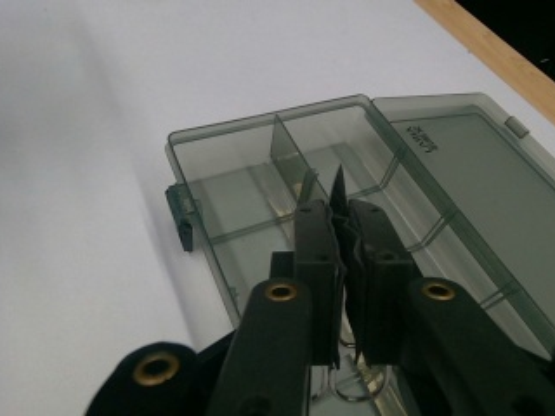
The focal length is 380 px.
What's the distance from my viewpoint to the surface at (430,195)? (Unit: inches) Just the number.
8.5
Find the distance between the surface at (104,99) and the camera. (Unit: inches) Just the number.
10.9
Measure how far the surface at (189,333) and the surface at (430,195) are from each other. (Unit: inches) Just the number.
6.0
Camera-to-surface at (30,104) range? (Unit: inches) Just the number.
10.4
